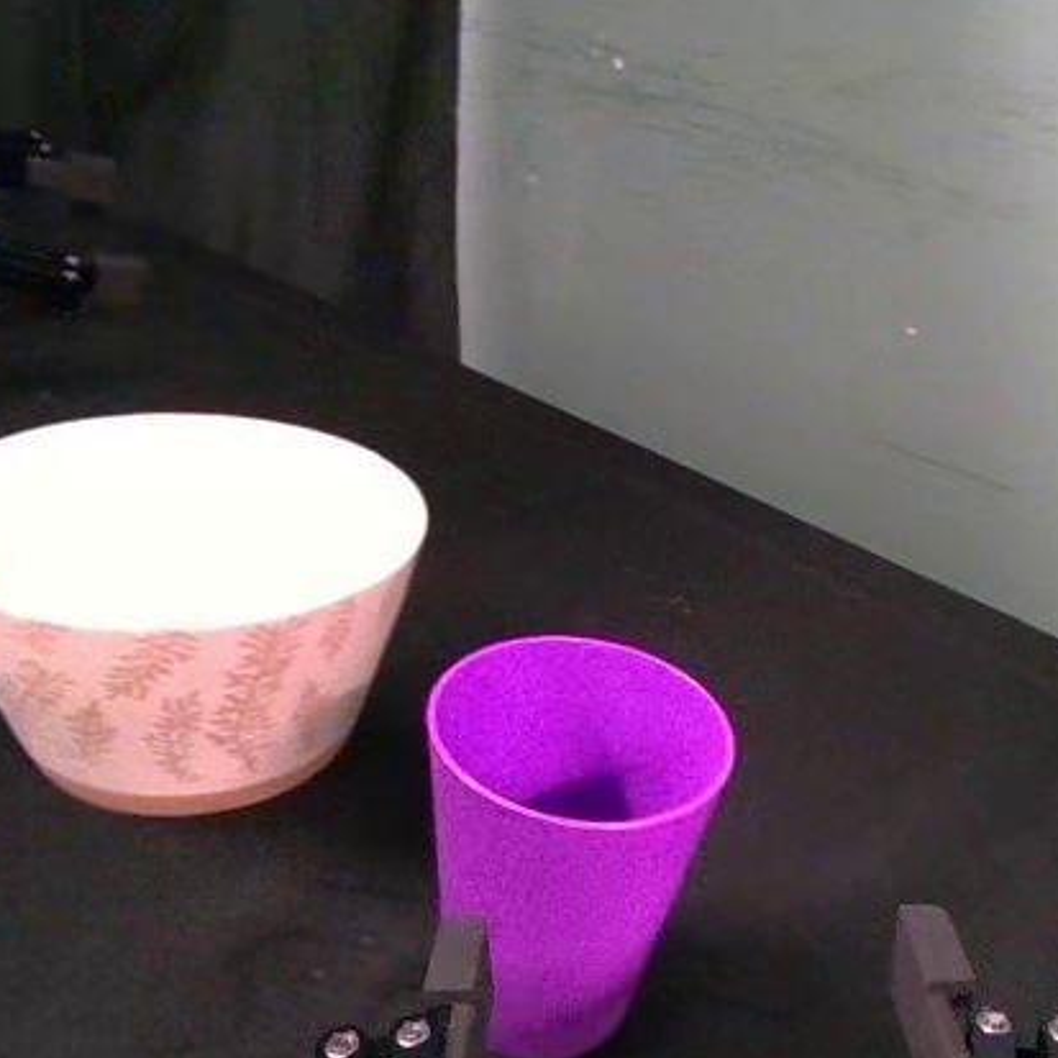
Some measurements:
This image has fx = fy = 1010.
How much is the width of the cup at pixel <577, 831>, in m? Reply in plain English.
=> Edge to edge, the cup at pixel <577, 831> spans 0.056 m.
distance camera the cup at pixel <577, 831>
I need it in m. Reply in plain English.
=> The cup at pixel <577, 831> lies at roughly 0.189 m from the camera.
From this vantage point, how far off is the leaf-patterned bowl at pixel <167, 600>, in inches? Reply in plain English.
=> Measured from the camera, the leaf-patterned bowl at pixel <167, 600> is 13.3 in away.
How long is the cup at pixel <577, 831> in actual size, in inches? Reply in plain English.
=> Along its longest axis, the cup at pixel <577, 831> measures 3.7 in.
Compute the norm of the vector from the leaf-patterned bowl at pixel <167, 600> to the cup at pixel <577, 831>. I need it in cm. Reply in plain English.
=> The Euclidean distance from the leaf-patterned bowl at pixel <167, 600> to the cup at pixel <577, 831> measures 21.0 cm.
